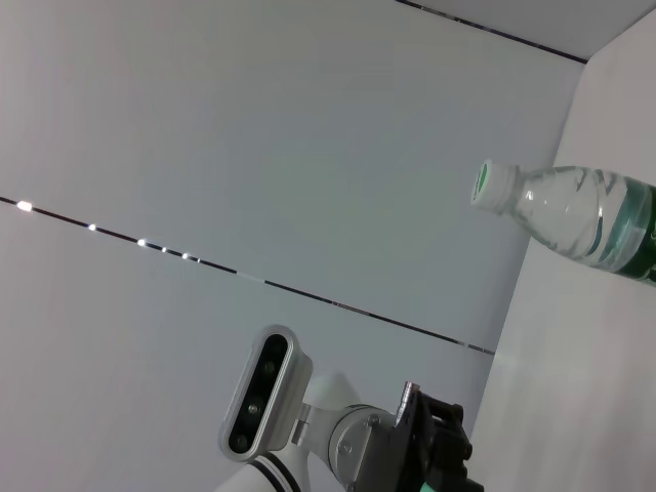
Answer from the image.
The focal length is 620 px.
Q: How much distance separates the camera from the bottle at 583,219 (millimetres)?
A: 374 millimetres
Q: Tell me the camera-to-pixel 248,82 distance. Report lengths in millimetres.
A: 812 millimetres
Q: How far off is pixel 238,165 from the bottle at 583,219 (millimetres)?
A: 527 millimetres
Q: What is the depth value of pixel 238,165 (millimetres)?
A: 814 millimetres
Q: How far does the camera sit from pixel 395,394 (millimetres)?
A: 828 millimetres
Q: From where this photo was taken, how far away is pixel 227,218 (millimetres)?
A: 816 millimetres
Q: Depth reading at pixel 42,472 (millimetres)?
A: 812 millimetres
